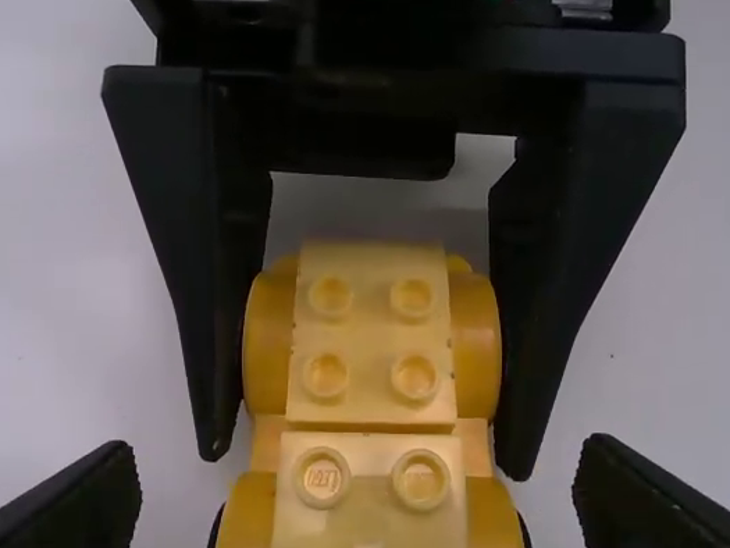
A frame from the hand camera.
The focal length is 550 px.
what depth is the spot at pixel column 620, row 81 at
Around 9.1 cm
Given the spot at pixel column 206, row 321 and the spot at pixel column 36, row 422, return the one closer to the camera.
The spot at pixel column 206, row 321
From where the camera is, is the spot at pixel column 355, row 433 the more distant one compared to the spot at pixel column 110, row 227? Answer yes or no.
No
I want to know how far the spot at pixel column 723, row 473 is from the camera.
Around 13.3 cm
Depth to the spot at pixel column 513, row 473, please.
Around 11.3 cm
